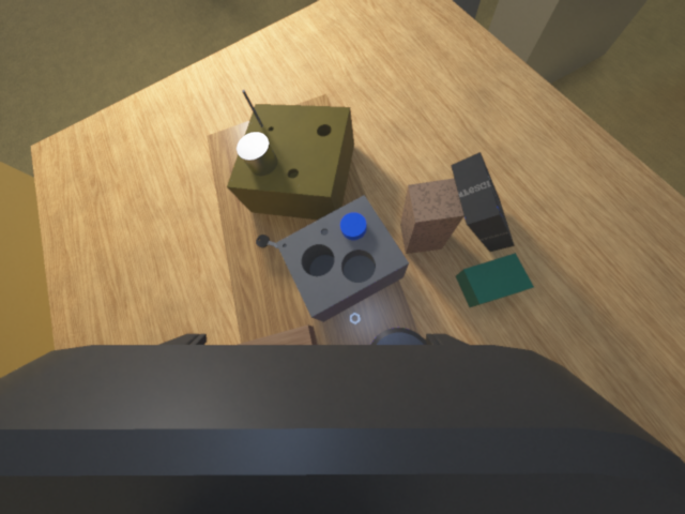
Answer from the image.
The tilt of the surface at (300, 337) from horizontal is 0 deg.
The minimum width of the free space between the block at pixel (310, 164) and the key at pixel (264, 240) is 3.5 centimeters.
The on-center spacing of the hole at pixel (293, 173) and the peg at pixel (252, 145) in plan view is 4.6 centimeters.
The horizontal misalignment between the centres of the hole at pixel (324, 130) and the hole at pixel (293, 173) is 7.5 centimeters.
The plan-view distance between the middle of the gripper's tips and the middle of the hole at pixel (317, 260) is 9.6 centimeters.
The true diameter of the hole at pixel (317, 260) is 3.9 centimeters.
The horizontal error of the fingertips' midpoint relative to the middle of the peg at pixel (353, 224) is 12.5 centimeters.
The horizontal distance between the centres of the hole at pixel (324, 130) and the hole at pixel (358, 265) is 19.5 centimeters.
